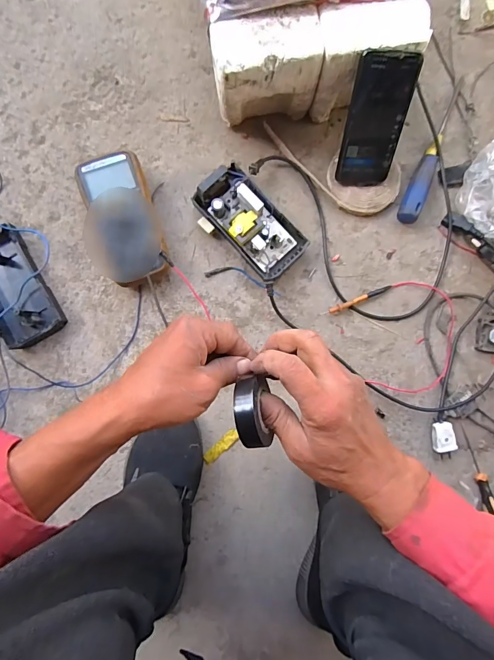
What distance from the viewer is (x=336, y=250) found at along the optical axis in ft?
1.94

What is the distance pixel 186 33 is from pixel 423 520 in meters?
0.71

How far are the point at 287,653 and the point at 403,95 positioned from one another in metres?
0.79

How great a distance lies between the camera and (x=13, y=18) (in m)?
0.57

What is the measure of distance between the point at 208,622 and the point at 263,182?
66.5 cm

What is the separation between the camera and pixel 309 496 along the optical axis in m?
0.56

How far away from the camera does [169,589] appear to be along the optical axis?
0.43 m

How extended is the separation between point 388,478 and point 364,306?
1.086 feet

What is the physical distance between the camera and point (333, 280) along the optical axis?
590mm

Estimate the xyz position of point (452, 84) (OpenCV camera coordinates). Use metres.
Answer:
(0.321, -0.383, 0.590)

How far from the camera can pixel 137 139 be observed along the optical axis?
57.4 centimetres

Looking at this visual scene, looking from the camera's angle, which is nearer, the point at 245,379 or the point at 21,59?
the point at 245,379

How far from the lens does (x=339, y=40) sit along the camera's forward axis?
45.0cm

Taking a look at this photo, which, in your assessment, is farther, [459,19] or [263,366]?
[459,19]

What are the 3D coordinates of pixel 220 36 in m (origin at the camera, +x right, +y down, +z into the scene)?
(-0.032, -0.352, 0.453)

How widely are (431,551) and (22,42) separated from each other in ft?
2.69

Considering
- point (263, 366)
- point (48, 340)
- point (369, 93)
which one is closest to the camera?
point (263, 366)

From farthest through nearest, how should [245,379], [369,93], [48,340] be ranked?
[48,340] > [369,93] > [245,379]

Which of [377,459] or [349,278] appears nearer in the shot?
[377,459]

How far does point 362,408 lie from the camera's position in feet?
1.01

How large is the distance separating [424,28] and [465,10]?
234 mm

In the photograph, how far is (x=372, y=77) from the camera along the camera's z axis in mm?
469

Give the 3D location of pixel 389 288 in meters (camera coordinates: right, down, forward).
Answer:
(0.225, -0.065, 0.595)
